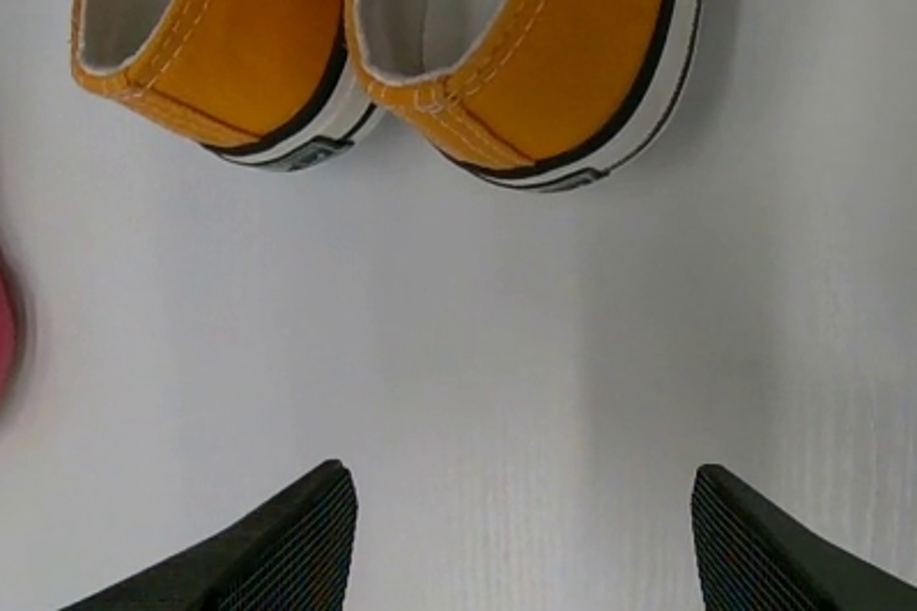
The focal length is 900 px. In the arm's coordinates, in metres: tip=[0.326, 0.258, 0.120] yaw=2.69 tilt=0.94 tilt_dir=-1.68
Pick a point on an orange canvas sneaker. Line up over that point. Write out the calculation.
Orange canvas sneaker: pixel (205, 12)
Where the gripper would land: (687, 443)
Gap right in the image: about -0.078 m
Gap up in the image: about 0.094 m
Image right, in the arm's axes = (cos(yaw), sin(yaw)) = (cos(2.69), sin(2.69)) = (-0.900, 0.436)
Image up, in the arm's axes = (-sin(yaw), cos(yaw)) = (-0.436, -0.900)
Move = gap right * image right + gap up * image up = -0.078 * (-0.900, 0.436) + 0.094 * (-0.436, -0.900) = (0.029, -0.119) m
New position = tip + move = (0.326, 0.258) + (0.029, -0.119) = (0.355, 0.139) m
Distance to move = sqrt(0.029^2 + (-0.119)^2) = 0.122 m
Lined up before moving (within 0.02 m)? 0.122 >= 0.02, so no
